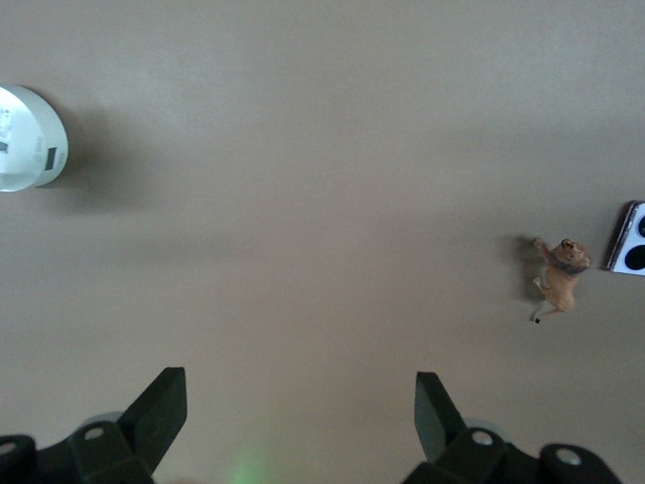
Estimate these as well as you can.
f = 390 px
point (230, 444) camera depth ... 59.8cm
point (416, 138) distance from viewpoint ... 43.6cm
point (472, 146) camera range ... 43.6cm
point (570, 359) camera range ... 51.7cm
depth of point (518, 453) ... 10.8cm
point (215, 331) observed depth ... 53.3cm
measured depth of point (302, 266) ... 49.4cm
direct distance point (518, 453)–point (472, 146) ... 38.5cm
